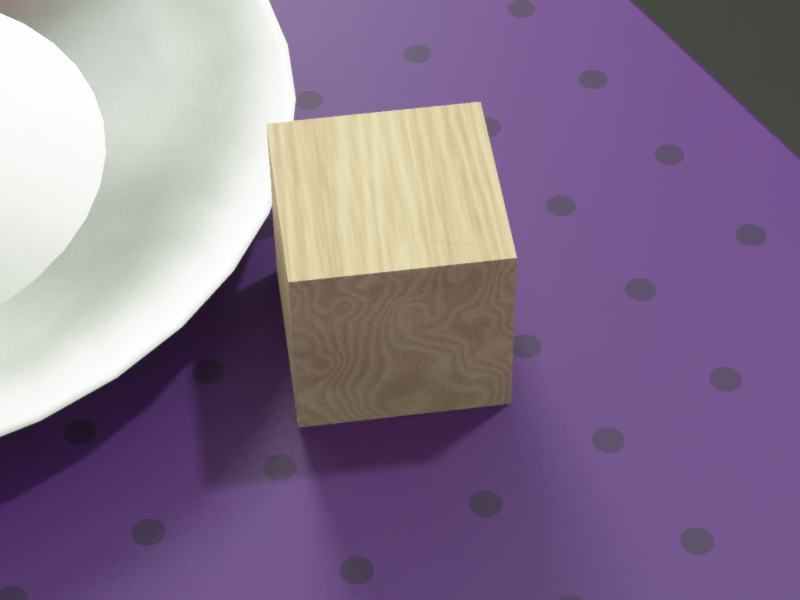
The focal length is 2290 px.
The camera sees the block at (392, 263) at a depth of 531 mm.
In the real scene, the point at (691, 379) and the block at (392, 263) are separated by 92 mm, point to point.
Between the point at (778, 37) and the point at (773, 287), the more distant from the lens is the point at (778, 37).
